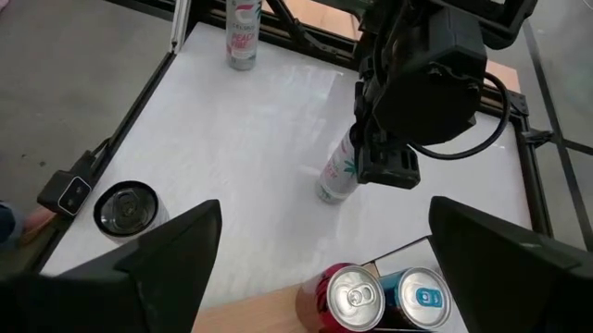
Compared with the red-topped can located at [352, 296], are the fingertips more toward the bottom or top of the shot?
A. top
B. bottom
A

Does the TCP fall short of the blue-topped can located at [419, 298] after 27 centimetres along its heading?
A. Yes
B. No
B

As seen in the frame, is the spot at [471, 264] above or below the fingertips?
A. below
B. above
A

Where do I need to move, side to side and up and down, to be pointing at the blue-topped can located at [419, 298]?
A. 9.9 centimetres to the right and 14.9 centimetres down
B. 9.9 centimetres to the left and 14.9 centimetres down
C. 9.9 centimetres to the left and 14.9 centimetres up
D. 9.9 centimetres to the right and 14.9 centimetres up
A

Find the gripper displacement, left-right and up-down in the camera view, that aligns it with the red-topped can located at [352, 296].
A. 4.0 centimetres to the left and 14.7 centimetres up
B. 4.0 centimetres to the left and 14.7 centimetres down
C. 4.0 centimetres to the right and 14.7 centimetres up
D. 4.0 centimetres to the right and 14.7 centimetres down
D

